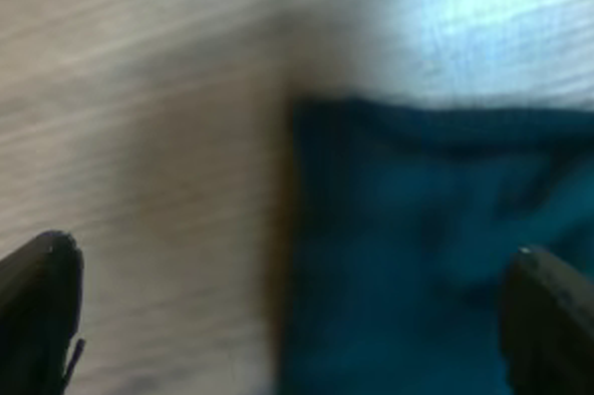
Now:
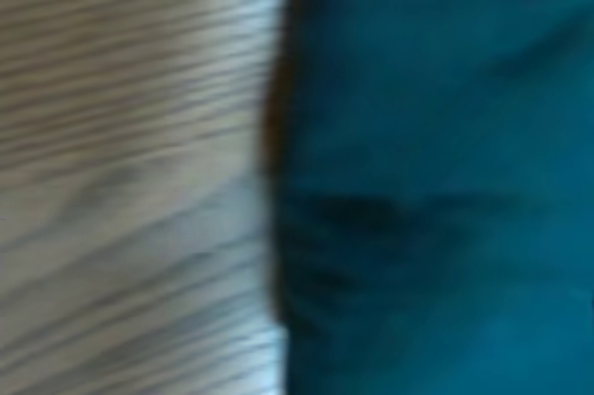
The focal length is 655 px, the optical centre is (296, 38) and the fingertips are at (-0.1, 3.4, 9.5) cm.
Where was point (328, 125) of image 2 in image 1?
[317, 344]
